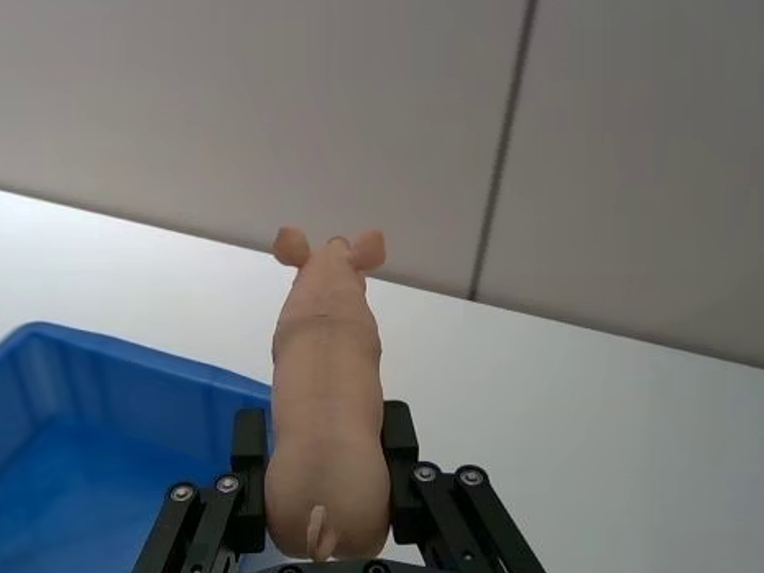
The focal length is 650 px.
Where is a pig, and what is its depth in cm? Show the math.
Location: (326, 365)
Edges: (273, 393), (382, 393)
Span in the image = 382 − 273 = 109 px
Physical span ≈ 2.7 cm
Distance = focal length × physical span / span in the image = 650 × 2.7 / 109 = 16.1 cm
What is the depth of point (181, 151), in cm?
57.5
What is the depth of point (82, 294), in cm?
53.0
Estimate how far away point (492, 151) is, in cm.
47.1
